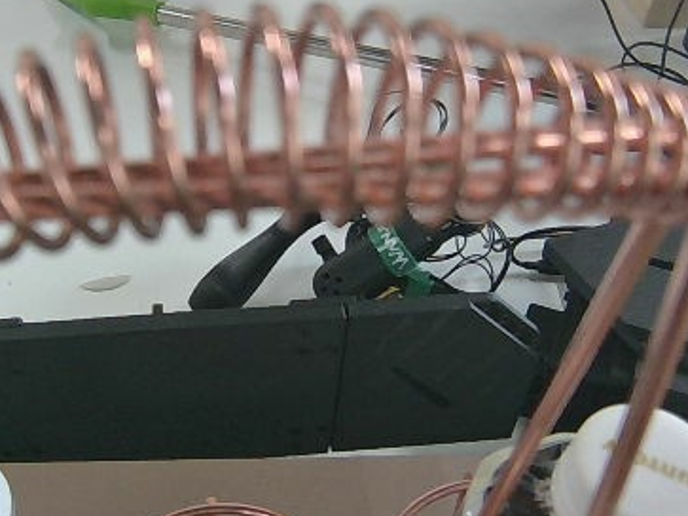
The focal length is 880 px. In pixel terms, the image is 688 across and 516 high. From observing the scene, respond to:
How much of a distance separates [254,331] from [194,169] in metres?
0.335

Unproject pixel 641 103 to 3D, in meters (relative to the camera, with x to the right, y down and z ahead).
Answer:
(0.033, -0.017, 0.103)

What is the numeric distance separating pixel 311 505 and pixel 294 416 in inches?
2.80

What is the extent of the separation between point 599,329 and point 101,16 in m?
0.803

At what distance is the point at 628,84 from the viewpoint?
0.104 meters

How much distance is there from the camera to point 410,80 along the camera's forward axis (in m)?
0.120

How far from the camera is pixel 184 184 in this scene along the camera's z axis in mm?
95

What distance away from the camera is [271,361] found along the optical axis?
0.442m

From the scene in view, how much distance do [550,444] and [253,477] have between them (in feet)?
0.722

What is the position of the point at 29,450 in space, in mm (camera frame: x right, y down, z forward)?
(-166, 102, 454)

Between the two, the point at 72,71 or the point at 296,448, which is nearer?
the point at 296,448

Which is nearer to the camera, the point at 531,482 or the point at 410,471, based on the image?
the point at 531,482

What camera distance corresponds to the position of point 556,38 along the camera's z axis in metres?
0.924

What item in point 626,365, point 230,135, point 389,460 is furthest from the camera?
point 626,365

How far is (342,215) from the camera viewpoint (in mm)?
103

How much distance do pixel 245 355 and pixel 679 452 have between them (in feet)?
0.905

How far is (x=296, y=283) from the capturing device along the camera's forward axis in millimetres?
633

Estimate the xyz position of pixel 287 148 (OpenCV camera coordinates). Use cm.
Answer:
(-0.6, -1.2, 9.9)

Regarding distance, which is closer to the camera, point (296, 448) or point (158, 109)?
point (158, 109)

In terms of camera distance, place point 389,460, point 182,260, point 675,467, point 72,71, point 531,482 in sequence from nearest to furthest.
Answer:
point 675,467 < point 531,482 < point 389,460 < point 182,260 < point 72,71

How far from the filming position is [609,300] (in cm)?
13.9

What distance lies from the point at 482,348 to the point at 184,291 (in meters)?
0.253

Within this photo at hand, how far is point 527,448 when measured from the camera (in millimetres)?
164
